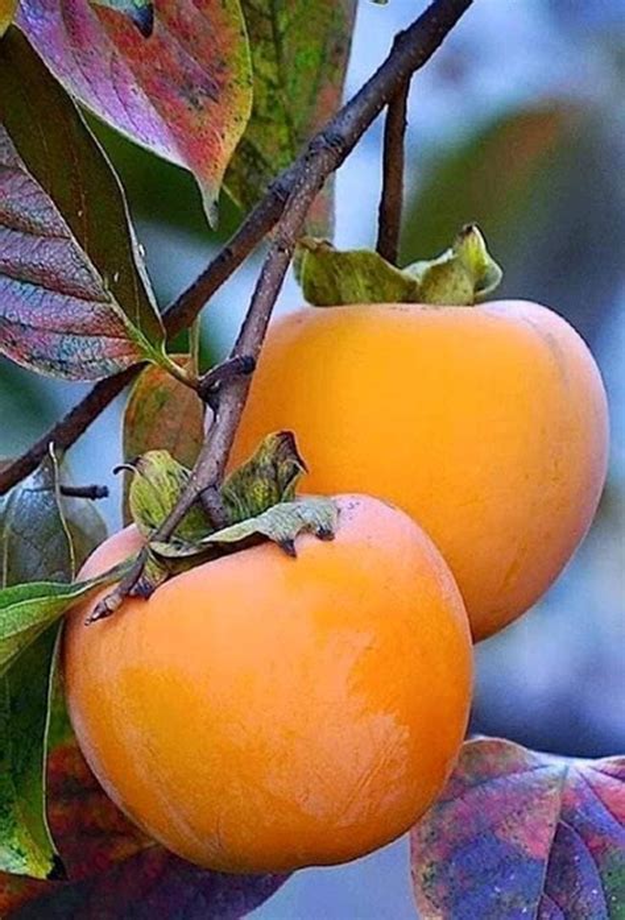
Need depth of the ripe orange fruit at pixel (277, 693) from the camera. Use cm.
That's 39.7 centimetres.
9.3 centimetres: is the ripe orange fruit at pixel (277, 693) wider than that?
no
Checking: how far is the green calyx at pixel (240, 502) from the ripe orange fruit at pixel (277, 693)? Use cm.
~4.8 centimetres
